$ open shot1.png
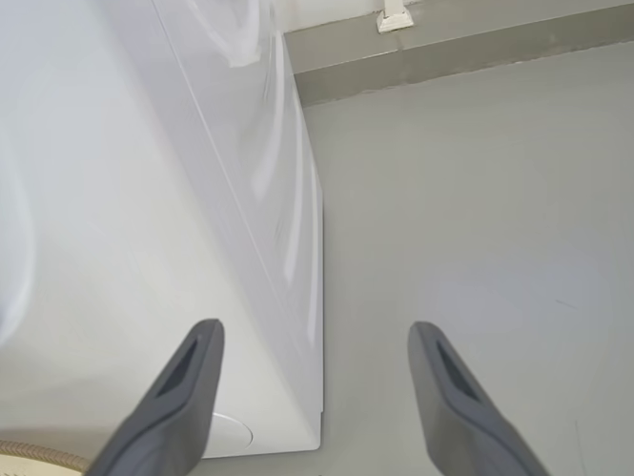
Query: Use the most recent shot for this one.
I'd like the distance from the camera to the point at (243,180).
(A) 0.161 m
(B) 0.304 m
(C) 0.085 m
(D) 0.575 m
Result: (B) 0.304 m
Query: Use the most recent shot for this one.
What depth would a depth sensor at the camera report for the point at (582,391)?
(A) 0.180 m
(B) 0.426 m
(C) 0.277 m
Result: (B) 0.426 m
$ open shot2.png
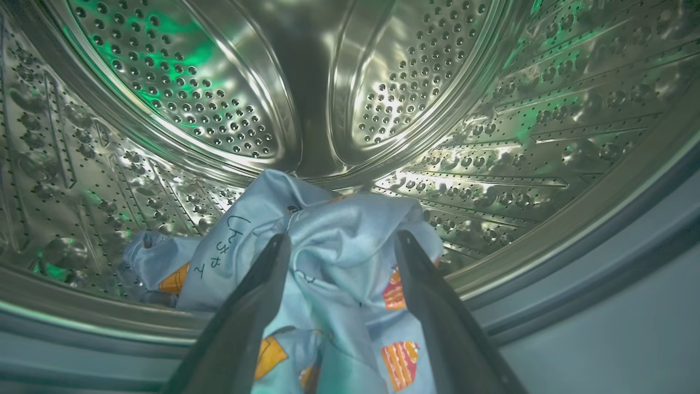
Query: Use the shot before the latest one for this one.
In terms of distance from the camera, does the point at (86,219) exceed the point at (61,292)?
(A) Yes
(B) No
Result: (B) No
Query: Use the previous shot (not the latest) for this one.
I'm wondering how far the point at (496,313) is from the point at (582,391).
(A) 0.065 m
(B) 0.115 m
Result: (B) 0.115 m
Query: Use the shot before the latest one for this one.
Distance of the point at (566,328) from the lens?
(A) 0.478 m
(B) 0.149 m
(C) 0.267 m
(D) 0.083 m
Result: (A) 0.478 m
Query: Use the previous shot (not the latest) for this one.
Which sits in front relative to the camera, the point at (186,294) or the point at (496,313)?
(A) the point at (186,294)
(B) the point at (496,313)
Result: (A) the point at (186,294)
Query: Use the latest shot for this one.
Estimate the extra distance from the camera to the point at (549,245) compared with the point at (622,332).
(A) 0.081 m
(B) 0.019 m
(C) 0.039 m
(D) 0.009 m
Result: (C) 0.039 m
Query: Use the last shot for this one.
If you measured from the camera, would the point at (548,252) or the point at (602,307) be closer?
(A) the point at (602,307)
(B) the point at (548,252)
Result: (A) the point at (602,307)
